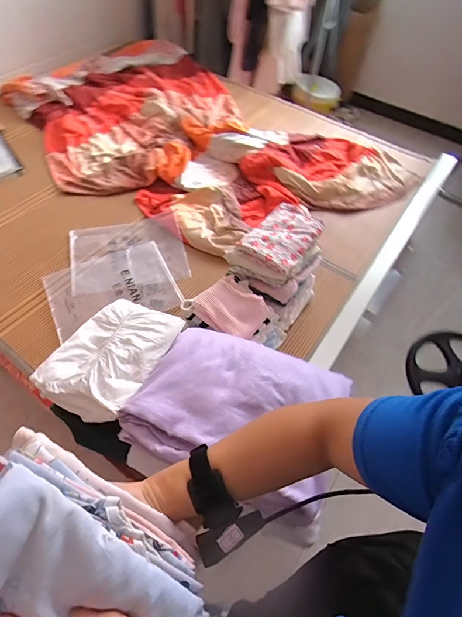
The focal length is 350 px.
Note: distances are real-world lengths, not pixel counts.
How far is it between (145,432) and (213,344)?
0.23 meters

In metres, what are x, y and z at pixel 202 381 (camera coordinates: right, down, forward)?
(-0.058, 0.150, 0.723)

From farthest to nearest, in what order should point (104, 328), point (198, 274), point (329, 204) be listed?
point (329, 204)
point (198, 274)
point (104, 328)

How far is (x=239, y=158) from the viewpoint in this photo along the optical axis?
60.31 inches

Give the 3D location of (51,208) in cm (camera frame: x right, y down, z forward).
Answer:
(-70.6, -39.5, 139.3)

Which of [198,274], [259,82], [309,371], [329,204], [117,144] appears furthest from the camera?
[259,82]

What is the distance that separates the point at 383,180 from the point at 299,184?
43.1 centimetres

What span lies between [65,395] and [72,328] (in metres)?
0.36

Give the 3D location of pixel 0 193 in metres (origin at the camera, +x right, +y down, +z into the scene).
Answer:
(-0.911, -0.455, 1.399)

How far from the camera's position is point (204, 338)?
2.698 feet

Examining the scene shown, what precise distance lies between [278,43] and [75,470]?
8.314ft

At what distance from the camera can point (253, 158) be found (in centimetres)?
150.5

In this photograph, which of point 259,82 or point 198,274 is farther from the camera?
point 259,82

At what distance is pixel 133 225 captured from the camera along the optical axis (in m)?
1.32

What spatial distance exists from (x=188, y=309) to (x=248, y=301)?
159 millimetres

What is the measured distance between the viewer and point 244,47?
220.9 centimetres

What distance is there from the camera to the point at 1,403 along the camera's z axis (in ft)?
4.30

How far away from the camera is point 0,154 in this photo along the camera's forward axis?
1484mm

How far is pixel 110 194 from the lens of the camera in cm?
142.5

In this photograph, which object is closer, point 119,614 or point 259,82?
point 119,614

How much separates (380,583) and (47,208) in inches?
59.27

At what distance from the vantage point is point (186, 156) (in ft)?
4.81

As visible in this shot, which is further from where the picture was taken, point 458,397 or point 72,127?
point 72,127
